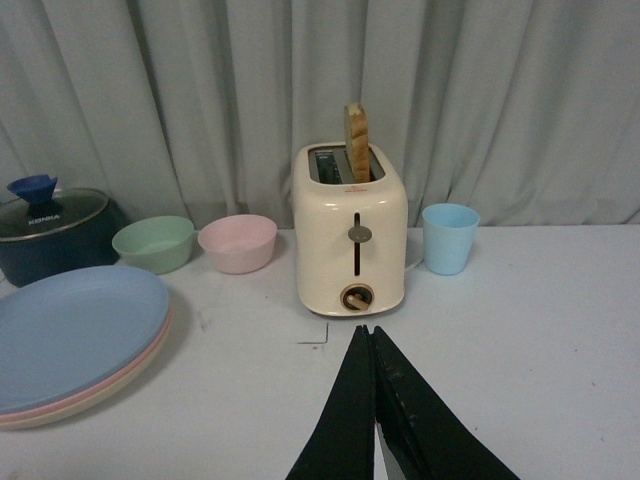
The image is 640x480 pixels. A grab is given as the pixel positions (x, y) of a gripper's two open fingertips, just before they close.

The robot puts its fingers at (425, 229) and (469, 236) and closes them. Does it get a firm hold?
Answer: No

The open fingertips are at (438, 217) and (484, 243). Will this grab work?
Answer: No

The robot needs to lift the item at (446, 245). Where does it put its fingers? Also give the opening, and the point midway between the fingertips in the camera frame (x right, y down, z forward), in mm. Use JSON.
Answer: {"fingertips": [[415, 228], [480, 237]], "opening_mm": 90, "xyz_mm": [178, -17, 564]}

